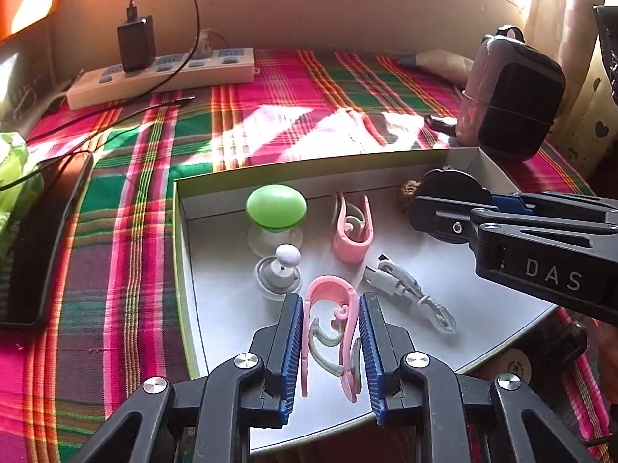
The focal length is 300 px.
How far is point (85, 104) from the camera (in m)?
0.263
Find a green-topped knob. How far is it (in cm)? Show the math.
Pixel: (274, 207)
Edges: (245, 208), (306, 208)
Size in pixels = 306 − 245 = 61 px
Physical size ≈ 3.3 cm
Depth = focal length × physical size ÷ size in pixels = 300 × 3.3 ÷ 61 = 16.2 cm
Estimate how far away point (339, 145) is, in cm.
26.2
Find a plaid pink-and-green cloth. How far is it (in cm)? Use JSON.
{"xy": [113, 342], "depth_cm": 12.4}
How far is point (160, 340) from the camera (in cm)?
13.1
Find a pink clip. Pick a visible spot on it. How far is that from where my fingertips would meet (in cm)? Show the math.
Where the fingertips would meet: at (329, 304), depth ≈ 13.1 cm
Pink clip: at (353, 231), depth ≈ 18.5 cm
Forward = object depth − fingertip depth = 18.5 − 13.1 = 5.4 cm
Right of the fingertips ≈ 1.5 cm
Down from the fingertips ≈ -3.1 cm
Distance = √(forward² + right² + down²) = √(5.4² + 1.5² + (-3.1)²) = 6.4 cm
